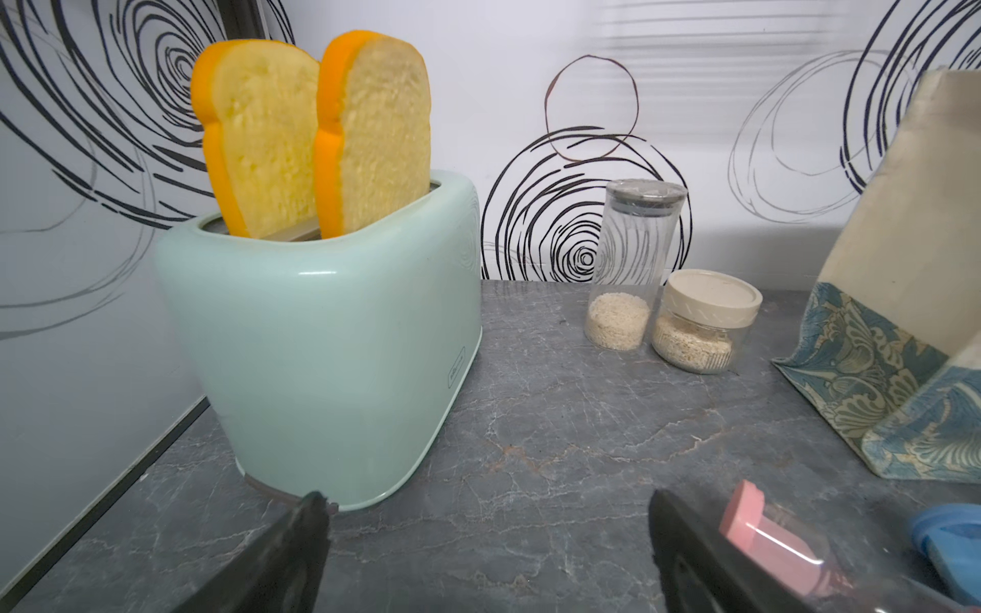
Please estimate how far the canvas bag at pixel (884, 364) lies ahead of the gripper tips along its pointing axis. Use mm. No need to be exact. Leave out the unit. 148
Am I to the right of the canvas bag, meaning I should slide left? No.
